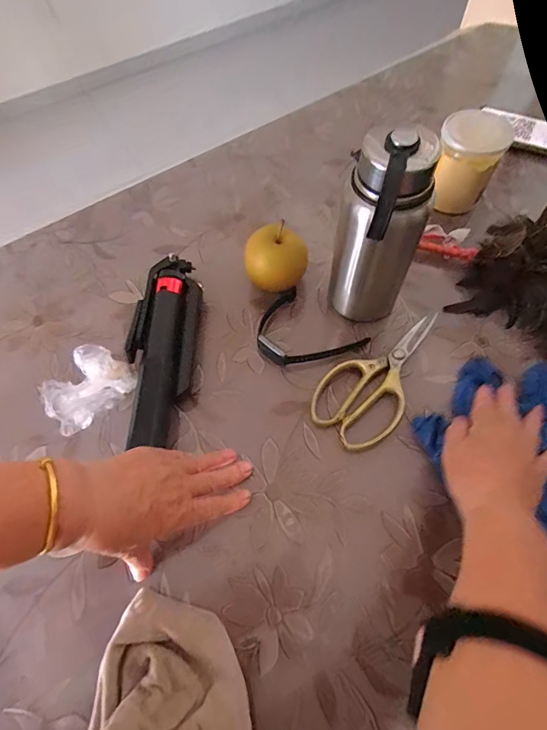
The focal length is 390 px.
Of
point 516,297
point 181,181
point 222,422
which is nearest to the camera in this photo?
point 222,422

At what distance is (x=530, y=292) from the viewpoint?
49.1 centimetres

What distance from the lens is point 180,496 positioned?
1.158 ft

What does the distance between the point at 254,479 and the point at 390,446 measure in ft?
0.496

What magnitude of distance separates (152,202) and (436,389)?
49.1 cm

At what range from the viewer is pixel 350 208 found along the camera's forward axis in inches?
15.25

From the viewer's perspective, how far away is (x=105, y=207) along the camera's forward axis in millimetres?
606

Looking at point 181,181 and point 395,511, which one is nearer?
point 395,511

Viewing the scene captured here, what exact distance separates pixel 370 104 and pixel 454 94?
17.2 cm

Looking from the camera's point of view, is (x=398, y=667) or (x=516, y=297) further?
(x=516, y=297)

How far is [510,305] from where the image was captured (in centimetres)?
49.7

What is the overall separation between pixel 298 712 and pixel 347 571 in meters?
0.118

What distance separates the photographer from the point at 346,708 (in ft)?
1.095

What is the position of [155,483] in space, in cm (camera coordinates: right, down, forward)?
(-10.0, 10.1, 33.6)

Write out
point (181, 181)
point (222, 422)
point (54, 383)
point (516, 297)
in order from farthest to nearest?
point (181, 181) → point (516, 297) → point (222, 422) → point (54, 383)

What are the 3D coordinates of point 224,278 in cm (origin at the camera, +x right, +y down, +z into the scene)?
(-6.7, -11.7, 53.5)

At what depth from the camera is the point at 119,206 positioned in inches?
23.88

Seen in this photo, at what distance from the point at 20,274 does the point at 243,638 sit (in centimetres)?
53.8

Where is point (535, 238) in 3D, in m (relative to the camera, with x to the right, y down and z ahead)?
(0.323, -0.157, 0.487)

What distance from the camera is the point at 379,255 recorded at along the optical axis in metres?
0.413

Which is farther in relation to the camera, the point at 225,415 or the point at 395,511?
the point at 225,415

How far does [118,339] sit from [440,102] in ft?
2.278

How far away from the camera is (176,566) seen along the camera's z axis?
384 millimetres
